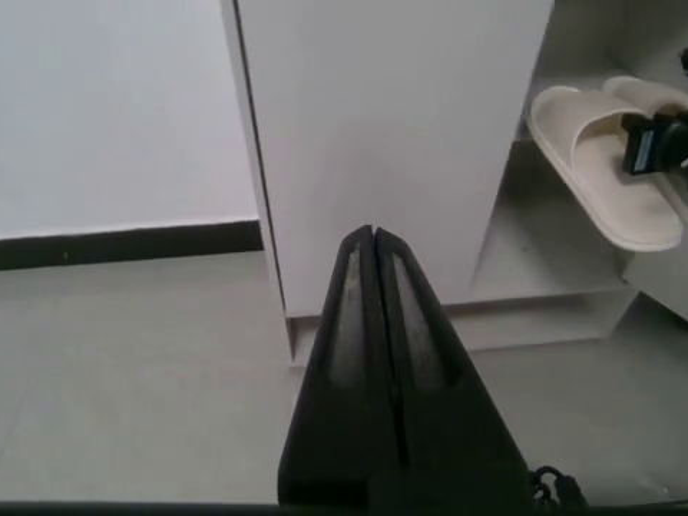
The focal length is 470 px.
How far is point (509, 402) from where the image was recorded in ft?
1.82

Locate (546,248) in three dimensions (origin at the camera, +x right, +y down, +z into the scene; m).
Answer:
(0.235, -0.011, 0.548)

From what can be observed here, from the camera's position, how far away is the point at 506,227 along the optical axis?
1.862 feet

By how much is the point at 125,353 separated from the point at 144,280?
11.1cm

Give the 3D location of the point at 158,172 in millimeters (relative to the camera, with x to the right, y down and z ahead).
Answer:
(-236, -108, 586)

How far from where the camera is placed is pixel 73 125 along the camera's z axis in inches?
20.97

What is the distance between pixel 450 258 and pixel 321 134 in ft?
0.62

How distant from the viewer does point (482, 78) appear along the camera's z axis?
12.64 inches

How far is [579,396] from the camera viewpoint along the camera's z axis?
1.849ft

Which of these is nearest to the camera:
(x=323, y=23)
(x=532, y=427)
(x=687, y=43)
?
(x=323, y=23)

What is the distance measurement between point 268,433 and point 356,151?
34.0cm

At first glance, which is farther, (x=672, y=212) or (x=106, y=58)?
(x=106, y=58)

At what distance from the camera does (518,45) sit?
308mm

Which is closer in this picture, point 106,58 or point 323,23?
point 323,23

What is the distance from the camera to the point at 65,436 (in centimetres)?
51.8

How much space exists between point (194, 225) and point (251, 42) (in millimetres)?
396

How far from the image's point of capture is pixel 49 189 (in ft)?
1.92

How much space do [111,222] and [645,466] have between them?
0.72 meters

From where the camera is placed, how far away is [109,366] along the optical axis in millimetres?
572

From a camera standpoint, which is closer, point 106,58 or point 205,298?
point 106,58

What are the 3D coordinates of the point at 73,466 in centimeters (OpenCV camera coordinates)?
(-29.7, 22.9, 49.8)

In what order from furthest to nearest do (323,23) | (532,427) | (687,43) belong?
1. (532,427)
2. (687,43)
3. (323,23)

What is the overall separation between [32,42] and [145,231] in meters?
0.25
